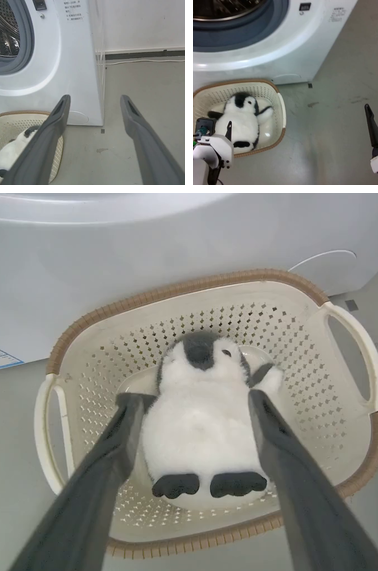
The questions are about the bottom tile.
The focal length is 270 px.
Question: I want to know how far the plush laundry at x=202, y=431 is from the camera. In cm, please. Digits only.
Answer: 29.3

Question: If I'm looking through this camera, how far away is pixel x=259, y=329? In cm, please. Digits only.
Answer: 39.5

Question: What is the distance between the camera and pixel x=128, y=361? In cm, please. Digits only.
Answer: 38.3

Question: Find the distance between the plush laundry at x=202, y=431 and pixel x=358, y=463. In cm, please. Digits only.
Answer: 15.5

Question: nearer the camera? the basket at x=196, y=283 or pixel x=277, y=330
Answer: basket at x=196, y=283

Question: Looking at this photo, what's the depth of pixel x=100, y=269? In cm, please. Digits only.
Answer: 28.7

